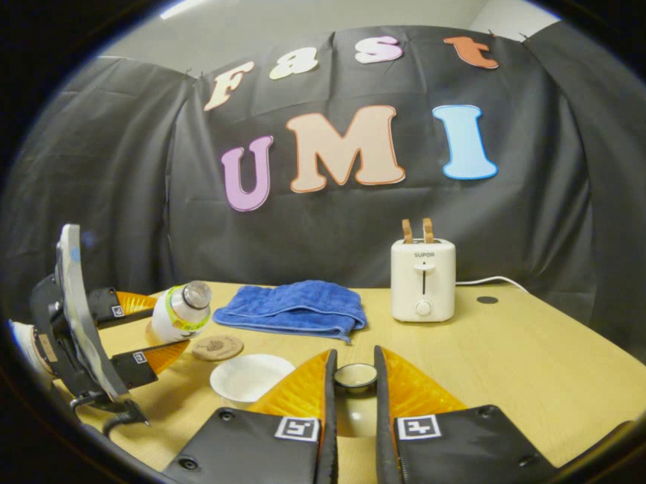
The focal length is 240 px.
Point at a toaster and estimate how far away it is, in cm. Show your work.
Pixel: (423, 280)
Edge pixels: (390, 270), (456, 270)
Size in the image = 456 - 390 = 66 px
Real size: about 12.6 cm
Distance from the camera = focal length * real size / size in the image = 240 * 12.6 / 66 = 45.8 cm
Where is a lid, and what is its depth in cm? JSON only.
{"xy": [356, 376], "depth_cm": 11.3}
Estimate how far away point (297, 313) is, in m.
0.445
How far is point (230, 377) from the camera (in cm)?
18.7
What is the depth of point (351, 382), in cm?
10.8
